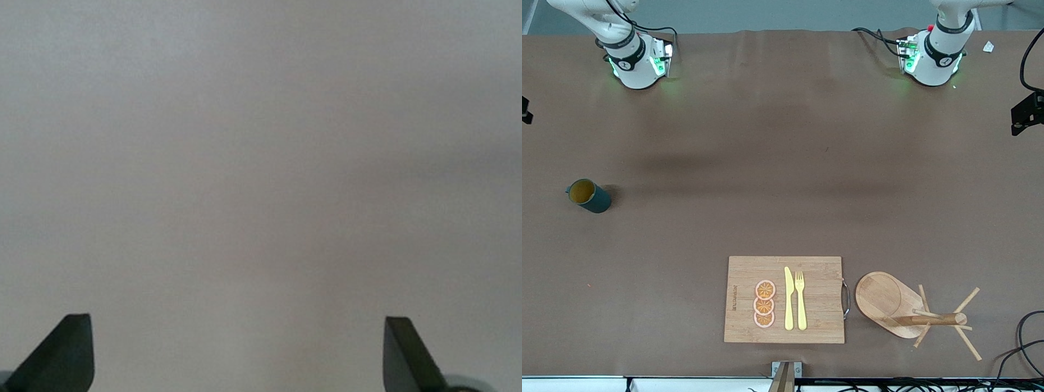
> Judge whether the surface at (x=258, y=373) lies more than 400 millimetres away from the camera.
yes
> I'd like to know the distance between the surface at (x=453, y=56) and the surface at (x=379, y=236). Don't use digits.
two hundred forty-two millimetres
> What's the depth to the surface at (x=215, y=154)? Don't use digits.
six hundred thirty millimetres
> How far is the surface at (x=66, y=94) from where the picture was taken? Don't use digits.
six hundred eighteen millimetres
